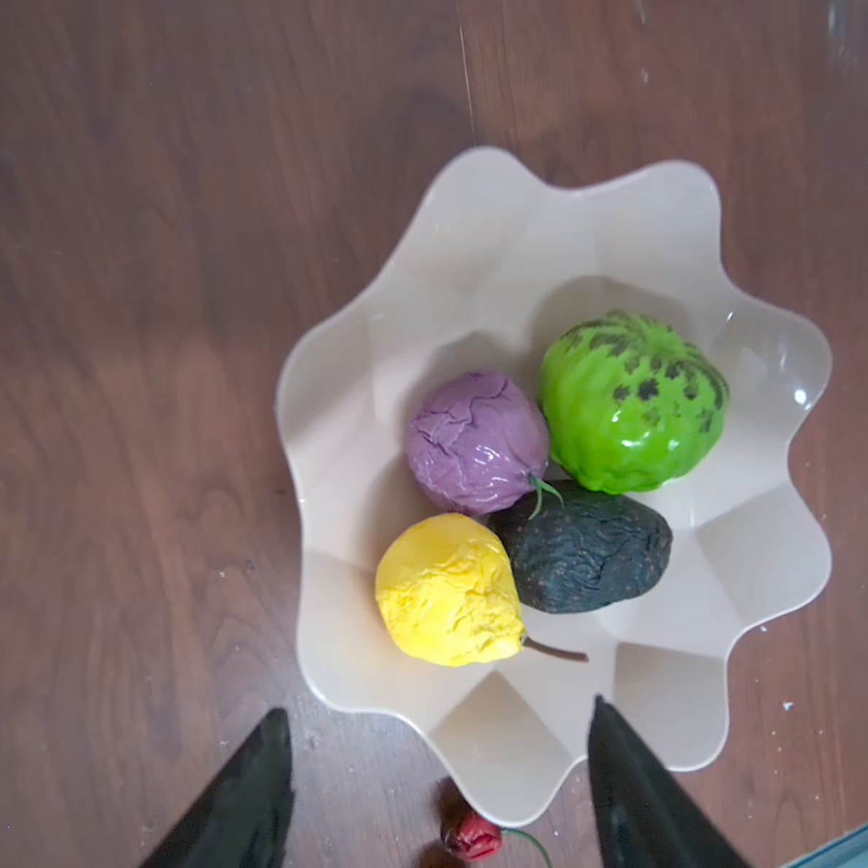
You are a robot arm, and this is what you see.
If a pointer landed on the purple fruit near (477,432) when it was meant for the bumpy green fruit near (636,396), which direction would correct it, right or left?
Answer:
right
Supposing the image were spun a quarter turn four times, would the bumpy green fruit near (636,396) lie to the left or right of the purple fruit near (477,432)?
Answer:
right
